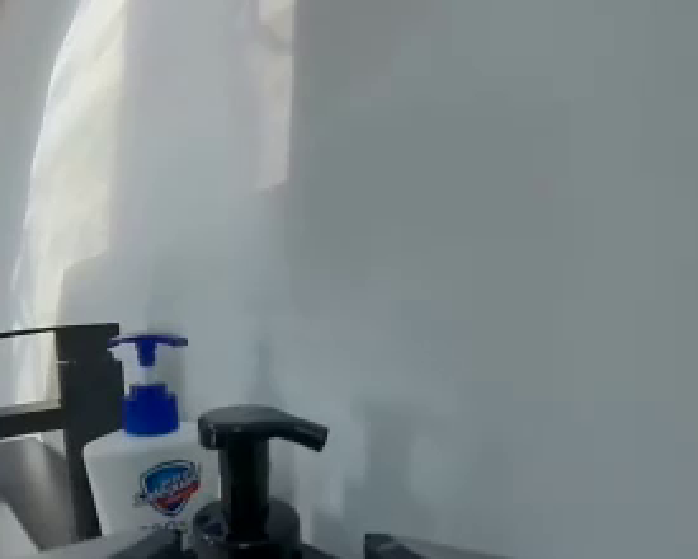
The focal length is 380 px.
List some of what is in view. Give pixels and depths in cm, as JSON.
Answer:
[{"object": "white blue-capped bottle", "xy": [130, 484], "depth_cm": 15.5}]

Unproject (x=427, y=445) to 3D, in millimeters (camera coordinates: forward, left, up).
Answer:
(173, -39, -77)

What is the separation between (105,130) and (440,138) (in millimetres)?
369

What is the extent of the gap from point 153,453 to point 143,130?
0.293 metres

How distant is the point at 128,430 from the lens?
0.167m

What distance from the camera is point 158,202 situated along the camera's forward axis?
11.71 inches

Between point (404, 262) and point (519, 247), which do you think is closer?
point (519, 247)

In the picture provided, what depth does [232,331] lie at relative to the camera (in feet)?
0.794

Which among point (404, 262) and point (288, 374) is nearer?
point (404, 262)

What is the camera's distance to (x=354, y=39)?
21.1 centimetres

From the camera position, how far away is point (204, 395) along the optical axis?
252 millimetres

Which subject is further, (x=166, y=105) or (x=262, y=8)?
(x=166, y=105)

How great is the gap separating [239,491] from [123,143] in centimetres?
36.0

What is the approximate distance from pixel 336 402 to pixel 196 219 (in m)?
0.168

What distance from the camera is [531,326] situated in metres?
0.158

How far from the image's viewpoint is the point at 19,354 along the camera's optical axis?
52.7cm

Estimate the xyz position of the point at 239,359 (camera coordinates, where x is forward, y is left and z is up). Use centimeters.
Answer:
(23.7, 7.0, -5.1)

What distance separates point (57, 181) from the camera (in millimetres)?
440
